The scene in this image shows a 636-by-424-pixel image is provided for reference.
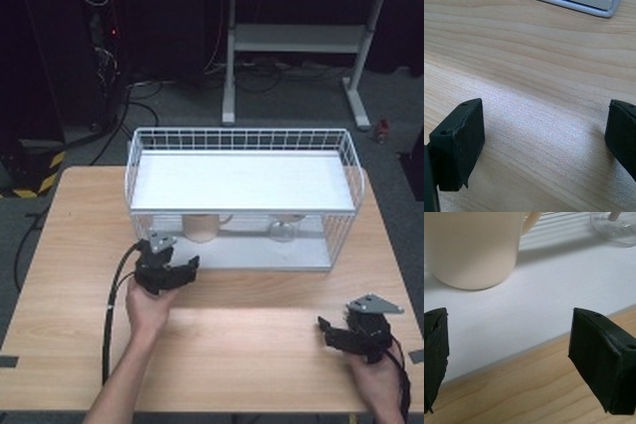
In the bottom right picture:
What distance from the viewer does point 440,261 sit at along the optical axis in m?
0.167

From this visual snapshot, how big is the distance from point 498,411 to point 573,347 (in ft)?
0.272

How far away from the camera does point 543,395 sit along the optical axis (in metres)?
0.174

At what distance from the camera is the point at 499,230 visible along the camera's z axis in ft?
0.501

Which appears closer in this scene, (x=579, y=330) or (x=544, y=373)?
(x=579, y=330)

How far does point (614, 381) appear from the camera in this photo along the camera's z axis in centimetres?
7.9

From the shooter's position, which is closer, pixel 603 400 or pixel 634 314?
pixel 603 400

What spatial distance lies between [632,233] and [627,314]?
8.8cm

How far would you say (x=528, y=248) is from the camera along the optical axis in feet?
0.786

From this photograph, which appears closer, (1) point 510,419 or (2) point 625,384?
(2) point 625,384

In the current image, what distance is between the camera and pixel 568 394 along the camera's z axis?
180 millimetres

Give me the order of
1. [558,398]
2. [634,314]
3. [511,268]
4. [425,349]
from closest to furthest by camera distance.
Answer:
[425,349] < [558,398] < [511,268] < [634,314]

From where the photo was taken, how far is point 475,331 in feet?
0.566

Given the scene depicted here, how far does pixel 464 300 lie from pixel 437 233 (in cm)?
5.9

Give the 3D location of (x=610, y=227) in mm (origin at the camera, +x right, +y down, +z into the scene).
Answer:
(84, -97, 260)

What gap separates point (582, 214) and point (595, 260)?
0.277 ft

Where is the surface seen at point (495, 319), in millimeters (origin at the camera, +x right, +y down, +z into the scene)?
(-28, 1, 182)

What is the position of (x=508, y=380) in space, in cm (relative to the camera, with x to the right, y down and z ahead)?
(-1.7, 4.7, 17.3)

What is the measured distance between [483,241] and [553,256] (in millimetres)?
103

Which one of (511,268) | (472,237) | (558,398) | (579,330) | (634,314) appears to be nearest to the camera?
(579,330)

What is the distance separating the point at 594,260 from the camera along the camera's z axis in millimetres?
251

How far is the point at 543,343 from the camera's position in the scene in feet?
0.603

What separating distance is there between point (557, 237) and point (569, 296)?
0.084m
